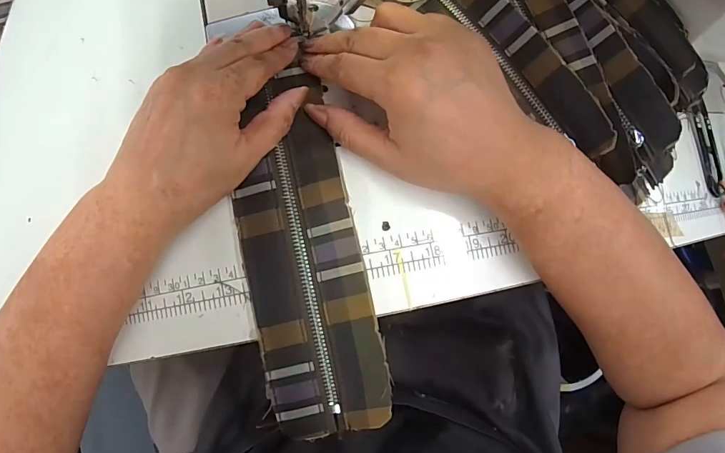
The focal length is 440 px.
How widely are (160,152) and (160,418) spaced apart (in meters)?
0.316

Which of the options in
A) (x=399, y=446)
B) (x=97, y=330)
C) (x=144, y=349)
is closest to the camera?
(x=97, y=330)

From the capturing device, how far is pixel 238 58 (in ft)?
0.767

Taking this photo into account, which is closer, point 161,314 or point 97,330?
point 97,330

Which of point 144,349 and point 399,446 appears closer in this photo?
point 144,349

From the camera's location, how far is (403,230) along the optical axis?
26.3cm

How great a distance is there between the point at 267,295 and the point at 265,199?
5.7cm

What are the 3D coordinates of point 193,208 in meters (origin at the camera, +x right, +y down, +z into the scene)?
(-0.090, -0.011, 0.224)

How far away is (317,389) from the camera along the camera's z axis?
0.242 meters

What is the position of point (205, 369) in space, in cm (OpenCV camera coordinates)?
(-15.5, 14.1, 40.0)

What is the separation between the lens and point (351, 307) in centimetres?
24.7

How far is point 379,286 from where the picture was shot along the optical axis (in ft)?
0.837

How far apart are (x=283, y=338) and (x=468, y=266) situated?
11.9 centimetres

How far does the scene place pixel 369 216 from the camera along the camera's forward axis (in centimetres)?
26.2

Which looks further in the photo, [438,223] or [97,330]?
[438,223]

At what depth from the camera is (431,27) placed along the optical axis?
0.229 m

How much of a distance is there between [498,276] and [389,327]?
9.66 inches

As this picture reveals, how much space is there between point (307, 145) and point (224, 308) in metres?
0.109

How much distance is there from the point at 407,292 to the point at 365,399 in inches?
2.65

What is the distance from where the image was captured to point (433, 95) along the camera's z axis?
21.6 centimetres

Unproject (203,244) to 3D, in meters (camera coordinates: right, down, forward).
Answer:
(-0.095, 0.010, 0.253)

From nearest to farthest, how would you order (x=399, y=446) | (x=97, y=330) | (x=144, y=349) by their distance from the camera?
(x=97, y=330), (x=144, y=349), (x=399, y=446)

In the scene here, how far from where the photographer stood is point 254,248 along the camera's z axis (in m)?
0.250
